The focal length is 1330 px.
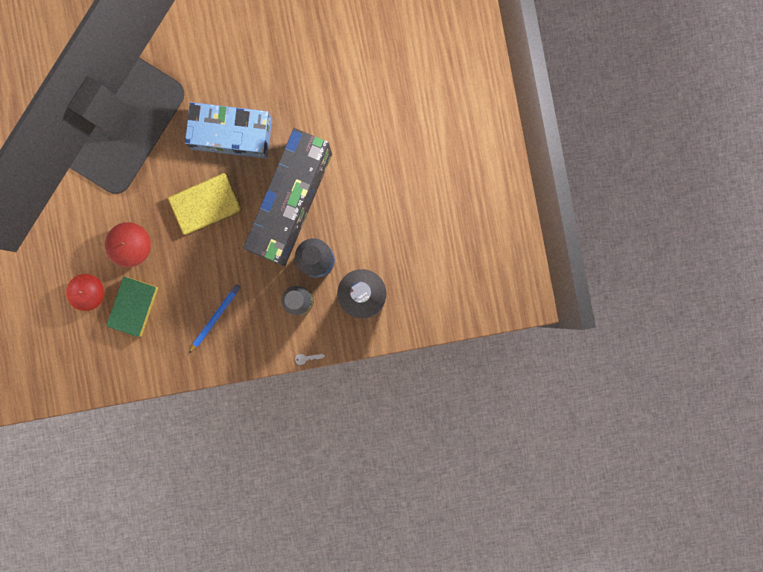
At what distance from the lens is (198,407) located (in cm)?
296.8

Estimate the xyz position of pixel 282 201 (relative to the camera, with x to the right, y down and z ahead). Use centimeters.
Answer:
(-15.6, -13.2, 207.9)

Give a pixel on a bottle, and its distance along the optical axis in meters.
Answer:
(314, 258), 2.056 meters

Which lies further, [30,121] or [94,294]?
[94,294]

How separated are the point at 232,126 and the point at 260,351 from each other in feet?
1.24

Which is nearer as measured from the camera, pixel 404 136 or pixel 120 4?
pixel 120 4

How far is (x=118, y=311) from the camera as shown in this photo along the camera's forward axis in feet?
7.24

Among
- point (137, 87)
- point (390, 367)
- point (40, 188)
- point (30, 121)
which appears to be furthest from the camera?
point (390, 367)

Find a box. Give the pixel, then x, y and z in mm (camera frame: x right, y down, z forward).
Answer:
[228,129], at (-249, -254, 2162)

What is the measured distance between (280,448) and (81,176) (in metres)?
0.95

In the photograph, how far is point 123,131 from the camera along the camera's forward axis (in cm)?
222.7

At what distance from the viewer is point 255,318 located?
2.24m

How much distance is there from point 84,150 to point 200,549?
3.597 ft

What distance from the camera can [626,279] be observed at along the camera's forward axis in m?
2.97

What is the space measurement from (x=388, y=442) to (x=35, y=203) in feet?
3.74

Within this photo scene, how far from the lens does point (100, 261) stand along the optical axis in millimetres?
2238

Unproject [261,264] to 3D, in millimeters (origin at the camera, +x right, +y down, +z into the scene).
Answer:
(-203, -36, 2238)

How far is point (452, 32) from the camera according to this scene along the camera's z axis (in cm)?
224.7

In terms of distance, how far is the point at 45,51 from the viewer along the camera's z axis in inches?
88.45
